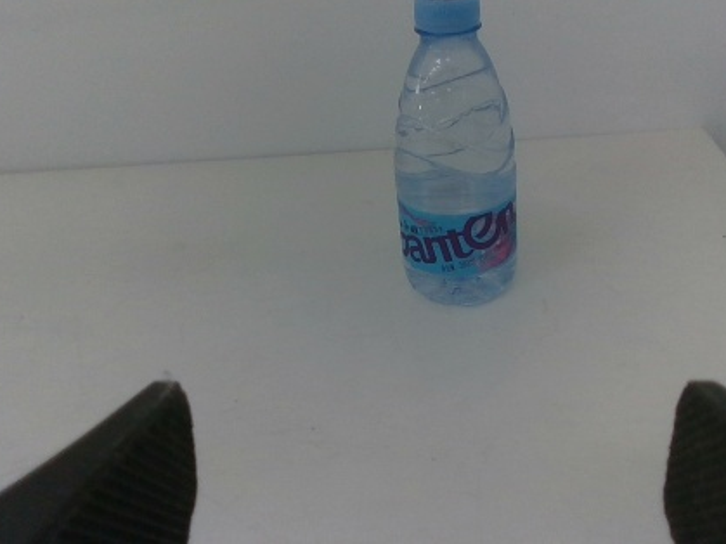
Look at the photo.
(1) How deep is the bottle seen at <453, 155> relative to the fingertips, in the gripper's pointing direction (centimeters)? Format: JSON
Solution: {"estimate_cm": 28}
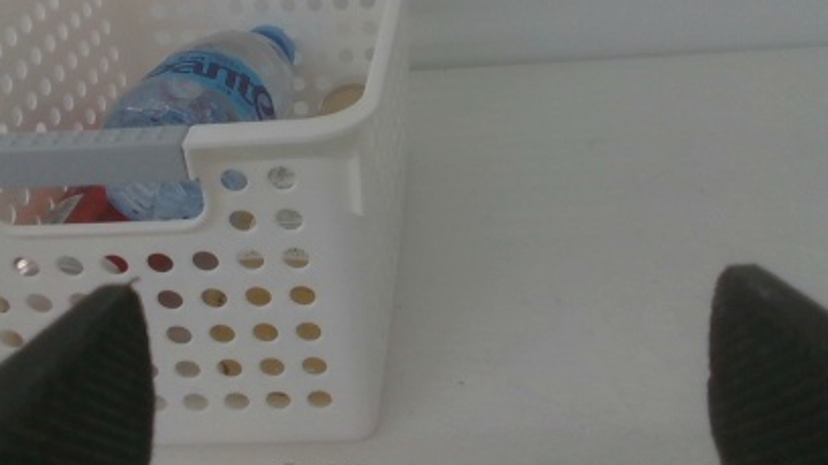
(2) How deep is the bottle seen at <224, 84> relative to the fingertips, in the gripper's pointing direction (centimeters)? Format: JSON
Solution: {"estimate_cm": 26}
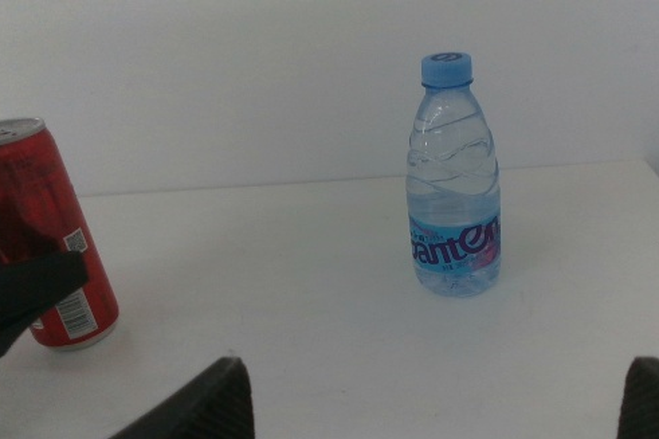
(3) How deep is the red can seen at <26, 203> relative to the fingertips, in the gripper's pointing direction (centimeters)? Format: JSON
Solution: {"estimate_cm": 24}
